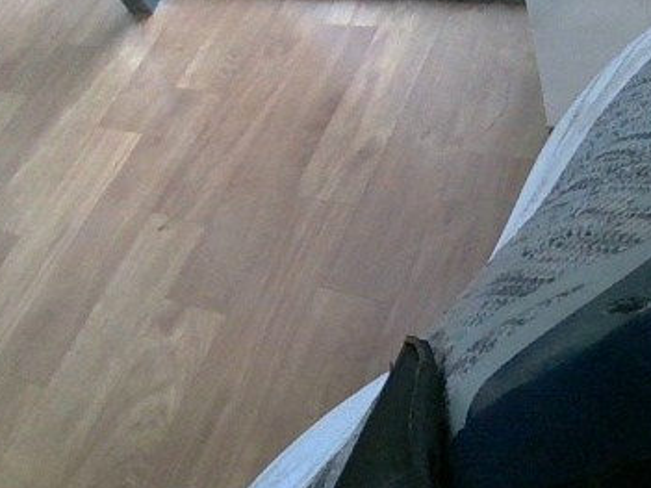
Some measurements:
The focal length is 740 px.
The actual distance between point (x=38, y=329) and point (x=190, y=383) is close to 292 mm.
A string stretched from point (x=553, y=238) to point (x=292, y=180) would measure 936 mm.
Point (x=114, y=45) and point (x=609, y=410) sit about 1479 mm from each other.
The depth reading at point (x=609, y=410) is 64 mm.
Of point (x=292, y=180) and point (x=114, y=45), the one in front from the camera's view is point (x=292, y=180).
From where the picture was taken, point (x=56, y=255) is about 1151 mm away.
